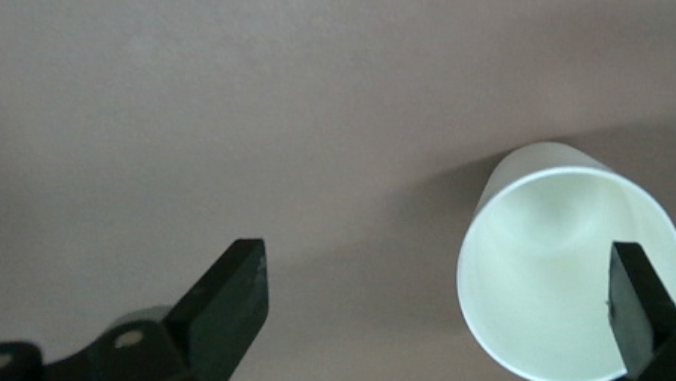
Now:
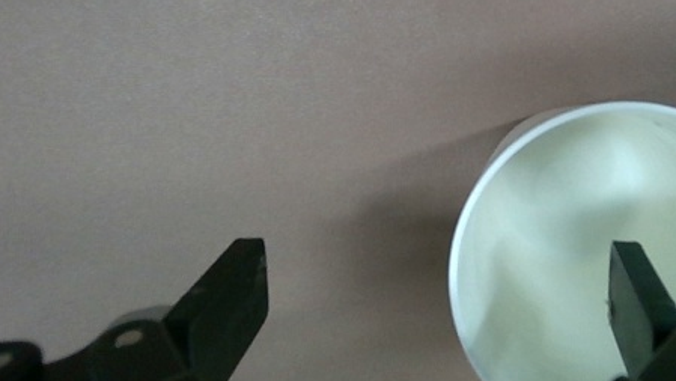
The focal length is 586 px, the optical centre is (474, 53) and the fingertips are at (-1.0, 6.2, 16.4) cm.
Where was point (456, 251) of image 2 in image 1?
[463, 265]
